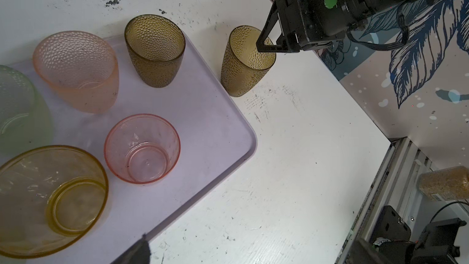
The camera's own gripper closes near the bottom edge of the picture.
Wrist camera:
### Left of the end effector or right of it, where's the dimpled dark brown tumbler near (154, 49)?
Going by the photo, left.

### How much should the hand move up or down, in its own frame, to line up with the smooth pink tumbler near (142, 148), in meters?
Move the gripper 0.06 meters down.

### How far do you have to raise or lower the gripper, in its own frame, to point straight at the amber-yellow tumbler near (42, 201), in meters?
Shift 0.08 meters down.

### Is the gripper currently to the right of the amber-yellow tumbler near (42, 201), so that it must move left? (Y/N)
Y.

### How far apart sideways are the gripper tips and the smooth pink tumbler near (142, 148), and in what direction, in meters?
I'd say 0.15 meters to the left.

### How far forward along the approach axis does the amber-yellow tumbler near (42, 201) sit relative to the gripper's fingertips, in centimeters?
11 centimeters.

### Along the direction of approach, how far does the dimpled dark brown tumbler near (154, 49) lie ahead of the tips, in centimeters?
About 29 centimeters along the axis.

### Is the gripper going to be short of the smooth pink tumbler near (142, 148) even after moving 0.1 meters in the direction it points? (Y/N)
Y.

